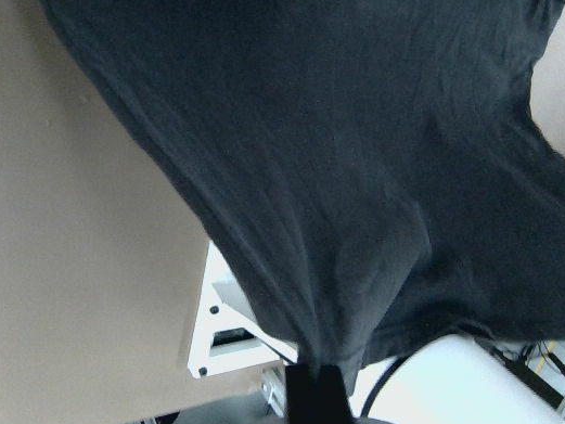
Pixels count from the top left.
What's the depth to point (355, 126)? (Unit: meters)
0.348m.
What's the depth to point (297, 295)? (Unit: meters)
0.202m.
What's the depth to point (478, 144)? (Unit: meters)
0.430m.
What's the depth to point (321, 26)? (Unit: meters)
0.319m.
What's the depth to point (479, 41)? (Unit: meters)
0.413m.
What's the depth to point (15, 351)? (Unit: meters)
0.391m.
